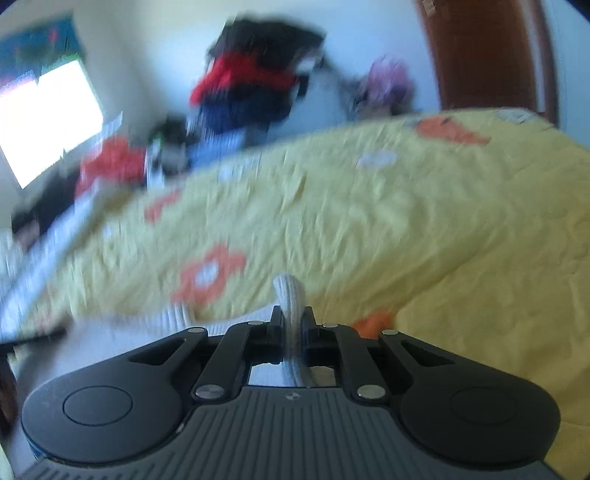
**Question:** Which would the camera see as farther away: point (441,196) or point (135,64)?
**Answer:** Point (135,64)

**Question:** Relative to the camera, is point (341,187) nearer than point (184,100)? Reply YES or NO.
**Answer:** YES

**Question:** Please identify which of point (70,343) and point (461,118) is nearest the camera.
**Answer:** Point (70,343)

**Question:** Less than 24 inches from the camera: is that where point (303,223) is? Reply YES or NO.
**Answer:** YES

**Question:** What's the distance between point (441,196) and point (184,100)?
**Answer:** ~104.5 inches

